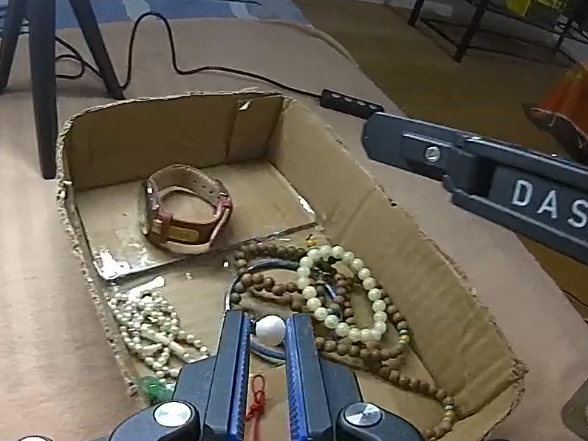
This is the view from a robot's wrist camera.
How wide do my fingers need to spread to hold the watch?
0.051 m
dist the watch at (182, 236) to the cardboard box at (292, 179)?
0.106 m
From the camera, how far is the watch?
0.260 m
